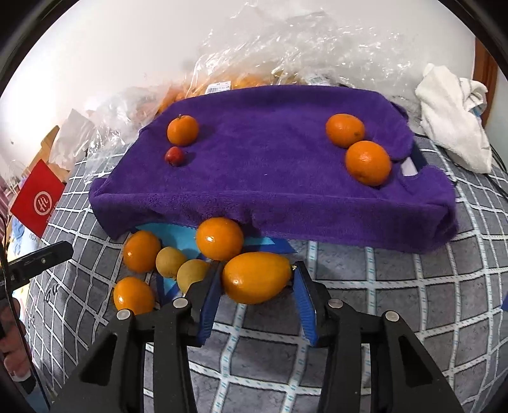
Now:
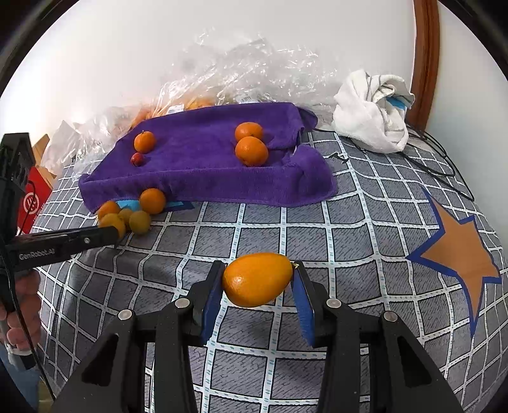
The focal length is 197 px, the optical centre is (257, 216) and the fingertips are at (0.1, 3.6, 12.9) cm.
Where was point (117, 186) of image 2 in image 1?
[154, 208]
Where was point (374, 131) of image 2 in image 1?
[476, 150]
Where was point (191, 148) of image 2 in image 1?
[259, 145]
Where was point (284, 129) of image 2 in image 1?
[382, 129]
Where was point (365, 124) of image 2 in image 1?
[469, 140]
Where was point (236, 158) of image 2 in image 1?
[343, 170]
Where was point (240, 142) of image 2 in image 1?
[354, 148]
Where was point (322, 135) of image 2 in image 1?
[419, 141]
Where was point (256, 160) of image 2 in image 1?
[378, 179]
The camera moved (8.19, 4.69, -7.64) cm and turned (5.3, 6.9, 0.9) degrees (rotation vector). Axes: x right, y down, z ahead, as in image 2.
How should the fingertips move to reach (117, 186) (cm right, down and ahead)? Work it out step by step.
Same point in image 1: (154, 208)
Lens distortion: too large to triangulate
Estimated depth ~ 20.9 cm
Right of the camera ~ -18.4 cm
Down from the camera ~ -4.0 cm
Offset = (right, down, depth) - fingertips = (-18.4, -4.0, 20.9) - (0.1, 3.6, 12.9) = (-18.5, -7.6, 8.0) cm
Between the fingers? no
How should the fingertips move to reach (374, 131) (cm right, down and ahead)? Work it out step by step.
Same point in image 1: (476, 150)
Lens distortion: too large to triangulate
Estimated depth ~ 22.1 cm
Right of the camera ~ 16.5 cm
Down from the camera ~ -11.9 cm
Offset = (right, down, depth) - fingertips = (16.5, -11.9, 22.1) - (0.1, 3.6, 12.9) = (16.4, -15.5, 9.2) cm
Between the fingers? no
